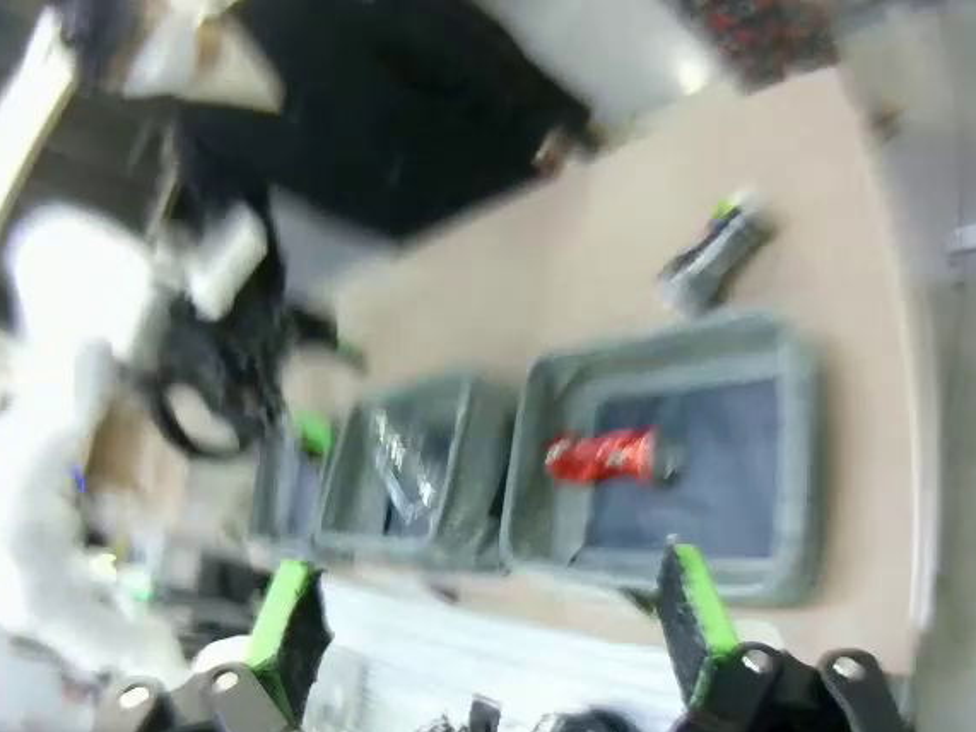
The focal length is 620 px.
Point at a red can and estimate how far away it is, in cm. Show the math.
Pixel: (607, 455)
Edge pixels: (545, 458), (675, 454)
Apparent size = sqrt((675 - 545)**2 + (458 - 454)**2) = 130 px
Physical size ~ 12.8 cm
Distance = focal length * physical size / apparent size = 620 * 12.8 / 130 = 61.0 cm
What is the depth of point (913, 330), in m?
0.422
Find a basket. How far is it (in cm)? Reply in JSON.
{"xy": [800, 464], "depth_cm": 42.8}
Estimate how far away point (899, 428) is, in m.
0.414
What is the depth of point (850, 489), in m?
0.435
